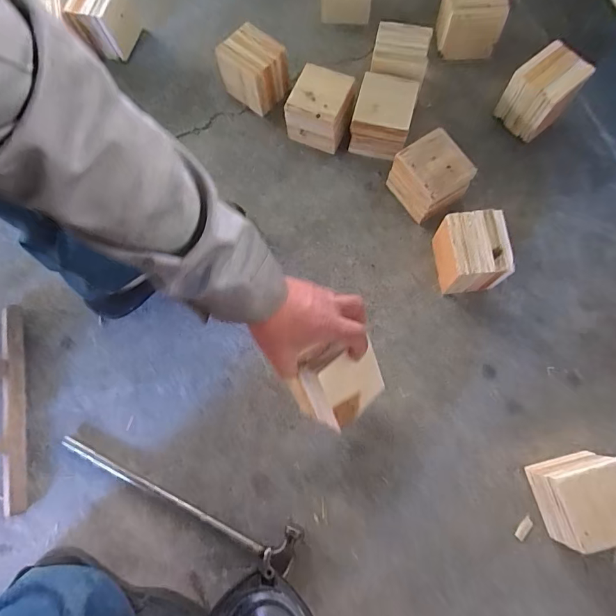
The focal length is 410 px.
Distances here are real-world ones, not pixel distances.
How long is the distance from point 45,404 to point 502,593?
701mm

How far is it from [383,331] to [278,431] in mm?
221

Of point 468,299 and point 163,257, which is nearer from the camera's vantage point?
point 163,257

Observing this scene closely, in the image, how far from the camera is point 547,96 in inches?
26.17

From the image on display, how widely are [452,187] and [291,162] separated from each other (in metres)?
0.28

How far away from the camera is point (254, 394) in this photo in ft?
2.03

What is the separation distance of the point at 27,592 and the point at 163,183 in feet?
1.62

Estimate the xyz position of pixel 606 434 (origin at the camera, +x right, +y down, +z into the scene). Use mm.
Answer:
(426, 181, 587)

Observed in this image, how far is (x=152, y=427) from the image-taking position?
61.6cm

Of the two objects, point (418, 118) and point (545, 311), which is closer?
point (545, 311)

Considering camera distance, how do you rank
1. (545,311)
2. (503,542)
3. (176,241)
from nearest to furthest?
(176,241) → (503,542) → (545,311)

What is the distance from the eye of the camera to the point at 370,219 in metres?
0.69

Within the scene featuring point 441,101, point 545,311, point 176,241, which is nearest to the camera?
point 176,241

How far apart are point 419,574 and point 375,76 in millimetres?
764

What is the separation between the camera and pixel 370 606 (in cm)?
54.4

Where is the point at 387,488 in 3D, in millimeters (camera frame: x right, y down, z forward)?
(113, 257, 582)

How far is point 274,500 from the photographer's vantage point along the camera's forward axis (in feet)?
1.91

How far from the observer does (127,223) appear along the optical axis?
1.044ft

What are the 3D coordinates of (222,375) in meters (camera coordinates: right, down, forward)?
(-0.132, 0.105, 0.633)

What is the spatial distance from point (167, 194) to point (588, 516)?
0.59m

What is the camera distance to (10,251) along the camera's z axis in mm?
709

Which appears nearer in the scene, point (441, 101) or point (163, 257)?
point (163, 257)

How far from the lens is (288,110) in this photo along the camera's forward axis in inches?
26.82
